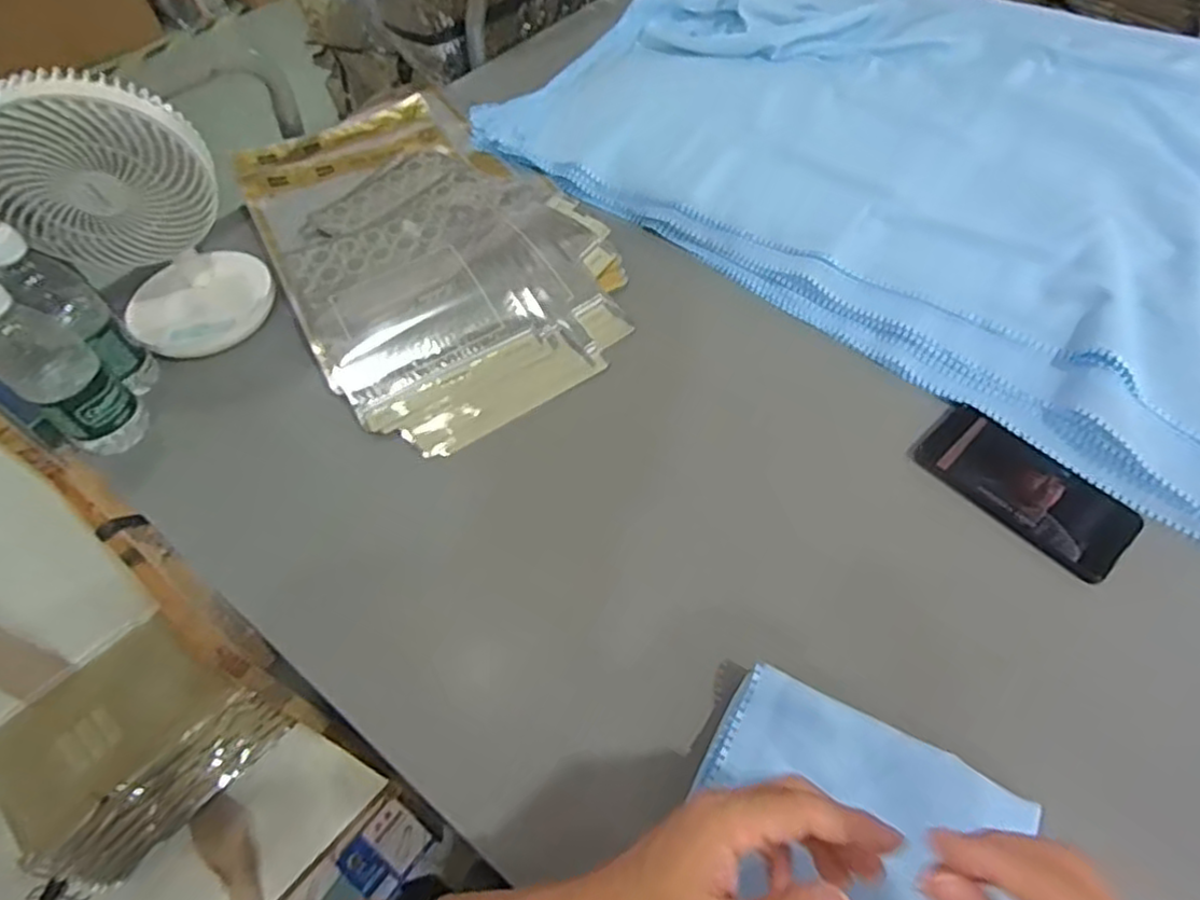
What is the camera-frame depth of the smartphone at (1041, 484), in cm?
59.0
